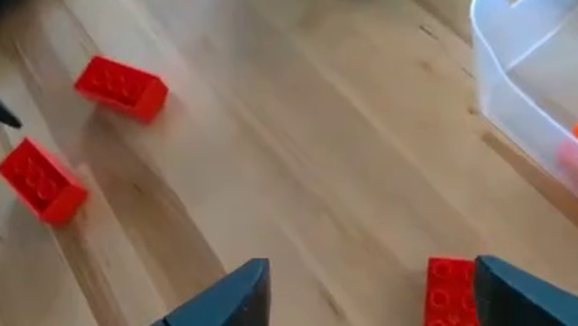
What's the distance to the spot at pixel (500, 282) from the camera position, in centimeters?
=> The spot at pixel (500, 282) sits 8.6 centimeters from the camera.
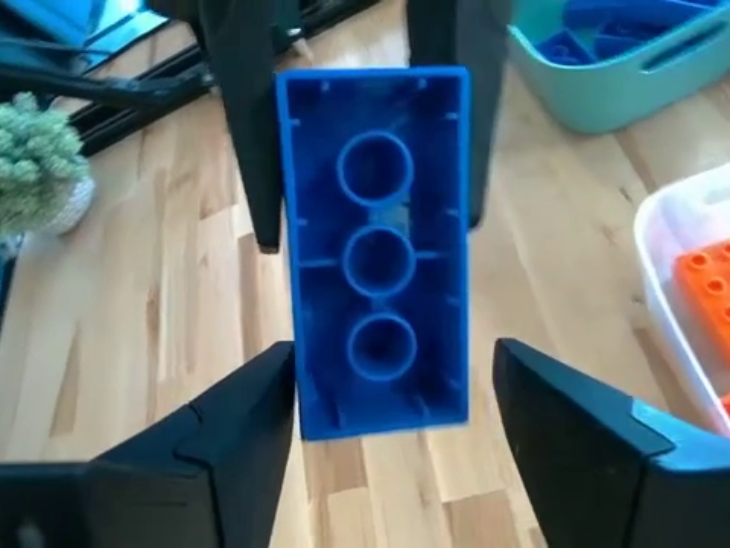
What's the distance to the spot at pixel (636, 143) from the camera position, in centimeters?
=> The spot at pixel (636, 143) sits 33.8 centimeters from the camera.
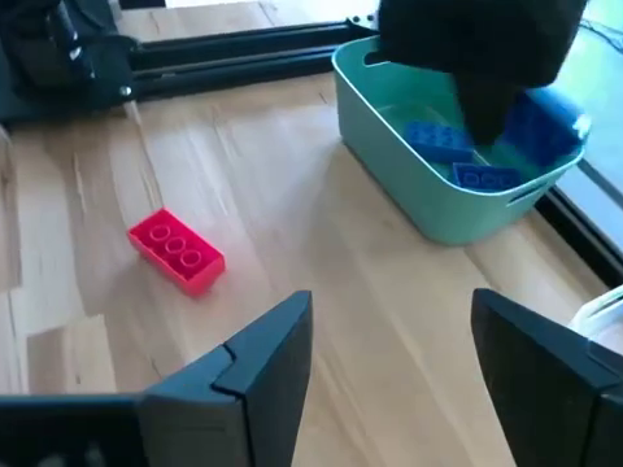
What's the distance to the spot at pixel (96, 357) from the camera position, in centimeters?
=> The spot at pixel (96, 357) sits 27.6 centimeters from the camera.
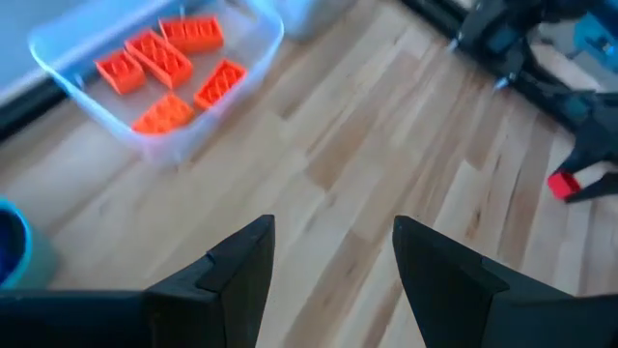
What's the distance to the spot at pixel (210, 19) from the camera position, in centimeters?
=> The spot at pixel (210, 19) sits 37.3 centimeters from the camera.
